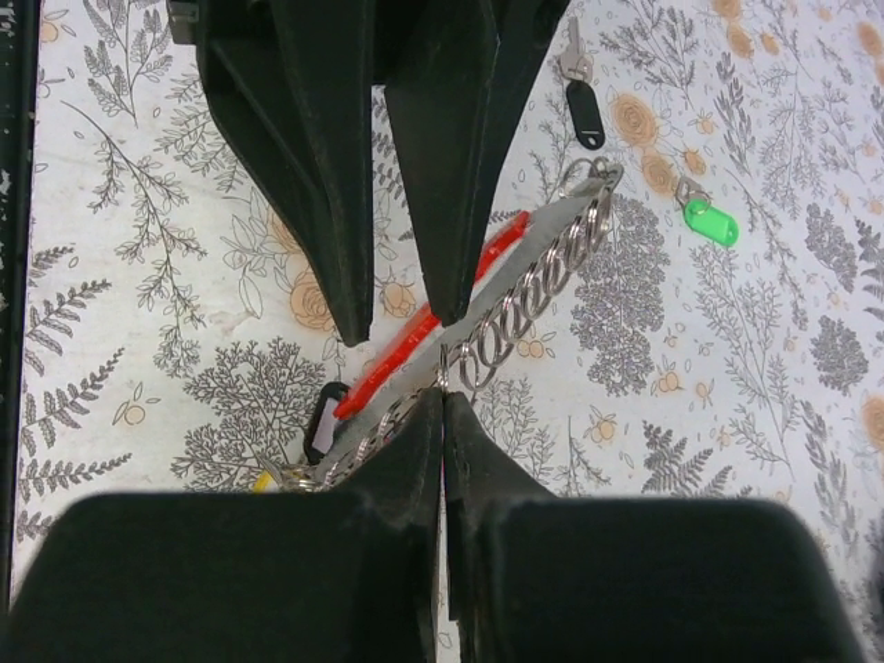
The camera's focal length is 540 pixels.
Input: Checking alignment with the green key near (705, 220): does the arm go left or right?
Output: Right, as far as I can tell.
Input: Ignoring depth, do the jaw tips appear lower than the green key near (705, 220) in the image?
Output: Yes.
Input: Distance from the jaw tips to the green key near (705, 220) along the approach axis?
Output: Roughly 21.3 cm ahead of the tips.
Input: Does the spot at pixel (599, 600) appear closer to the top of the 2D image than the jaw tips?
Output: No.
